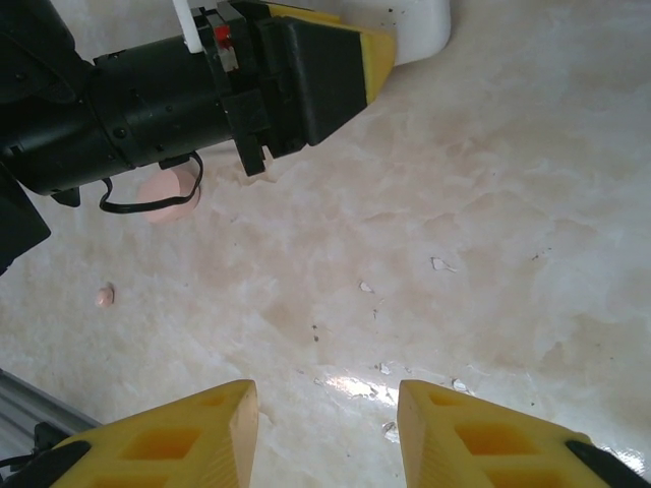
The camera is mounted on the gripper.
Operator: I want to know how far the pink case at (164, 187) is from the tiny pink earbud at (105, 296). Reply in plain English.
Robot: That's roughly 16.2 centimetres.
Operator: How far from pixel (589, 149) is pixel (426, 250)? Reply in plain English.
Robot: It's about 9.8 centimetres.
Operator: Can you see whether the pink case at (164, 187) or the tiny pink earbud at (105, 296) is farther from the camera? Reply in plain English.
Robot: The tiny pink earbud is the more distant one.
